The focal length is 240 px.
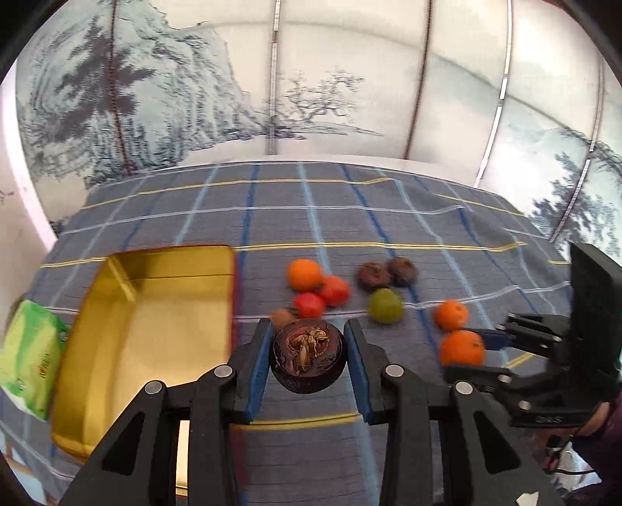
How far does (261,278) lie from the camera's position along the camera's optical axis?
280 mm

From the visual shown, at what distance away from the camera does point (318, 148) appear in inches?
28.79

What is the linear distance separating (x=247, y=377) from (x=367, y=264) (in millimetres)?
226

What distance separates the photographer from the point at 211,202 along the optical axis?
40.2cm

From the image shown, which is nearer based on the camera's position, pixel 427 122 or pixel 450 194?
pixel 450 194

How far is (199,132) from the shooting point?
59.5cm

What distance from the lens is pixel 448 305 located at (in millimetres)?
234

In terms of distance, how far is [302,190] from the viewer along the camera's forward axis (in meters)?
0.447

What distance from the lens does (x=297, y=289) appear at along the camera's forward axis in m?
0.256

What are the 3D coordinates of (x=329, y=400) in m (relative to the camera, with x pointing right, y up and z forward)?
(0.017, -0.116, 0.183)

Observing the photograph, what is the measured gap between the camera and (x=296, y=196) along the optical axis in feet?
1.406

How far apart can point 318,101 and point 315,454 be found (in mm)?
814

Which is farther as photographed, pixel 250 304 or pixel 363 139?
pixel 363 139

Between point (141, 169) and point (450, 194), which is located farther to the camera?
point (141, 169)

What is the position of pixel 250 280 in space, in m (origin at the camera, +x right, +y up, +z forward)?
(-0.069, -0.018, 0.276)

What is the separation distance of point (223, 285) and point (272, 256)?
0.249 feet

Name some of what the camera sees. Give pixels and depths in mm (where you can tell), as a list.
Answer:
- plaid blue cloth (350, 218): 387 mm
- painted screen (272, 78): 545 mm
- dark brown water chestnut (308, 357)
- green packet (31, 354)
- open gold toffee tin (156, 331): 214 mm

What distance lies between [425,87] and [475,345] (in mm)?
869
